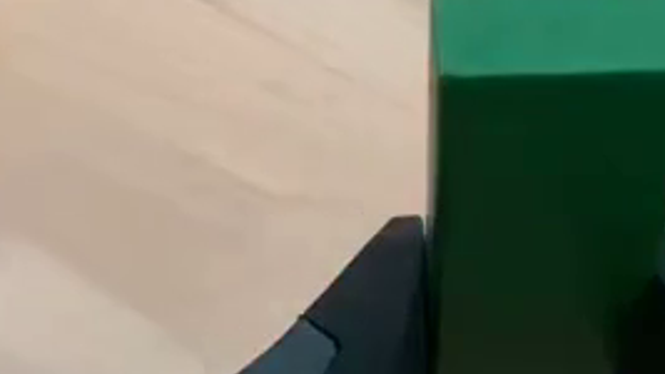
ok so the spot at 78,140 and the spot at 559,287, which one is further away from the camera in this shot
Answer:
the spot at 78,140
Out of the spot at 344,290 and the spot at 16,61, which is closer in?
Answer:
the spot at 344,290
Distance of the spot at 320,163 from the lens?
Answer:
about 247 millimetres
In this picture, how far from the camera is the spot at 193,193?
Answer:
about 246 millimetres
